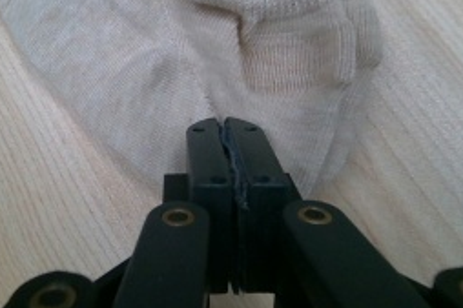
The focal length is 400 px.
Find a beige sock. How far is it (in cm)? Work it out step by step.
Location: (177, 28)
Endpoints: (22, 50), (380, 50)
Span in the image = 380 - 22 = 358 px
Real span ≈ 11.2 cm
Depth = focal length * real span / span in the image = 400 * 11.2 / 358 = 12.5 cm
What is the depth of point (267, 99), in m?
0.116
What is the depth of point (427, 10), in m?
0.113
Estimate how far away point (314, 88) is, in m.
0.114
